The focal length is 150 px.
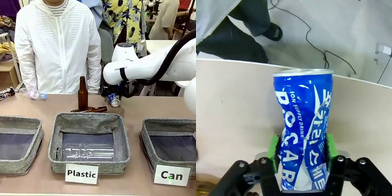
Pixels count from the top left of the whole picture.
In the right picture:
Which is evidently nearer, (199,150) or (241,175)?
(241,175)

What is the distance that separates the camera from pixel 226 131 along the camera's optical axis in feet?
0.570

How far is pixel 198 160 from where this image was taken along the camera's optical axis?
0.620 ft

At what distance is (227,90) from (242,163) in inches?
3.77

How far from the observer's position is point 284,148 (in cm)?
12.0

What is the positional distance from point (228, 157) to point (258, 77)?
0.400ft

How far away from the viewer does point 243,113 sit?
16.7 cm

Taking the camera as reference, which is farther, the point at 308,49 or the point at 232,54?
the point at 308,49

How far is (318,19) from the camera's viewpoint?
0.946 meters

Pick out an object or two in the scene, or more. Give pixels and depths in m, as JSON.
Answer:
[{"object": "dented blue can", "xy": [302, 135], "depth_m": 0.112}]

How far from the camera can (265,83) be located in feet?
0.524

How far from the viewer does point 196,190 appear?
0.159 m

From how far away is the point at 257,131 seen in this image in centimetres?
17.2

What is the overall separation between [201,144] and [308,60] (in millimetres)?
924

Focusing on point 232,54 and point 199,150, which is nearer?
point 199,150

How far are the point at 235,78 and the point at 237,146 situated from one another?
0.088 m

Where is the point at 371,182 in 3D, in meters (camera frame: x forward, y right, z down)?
(0.075, 0.050, 0.055)

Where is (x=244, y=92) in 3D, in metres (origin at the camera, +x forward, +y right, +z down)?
(0.163, -0.057, -0.006)
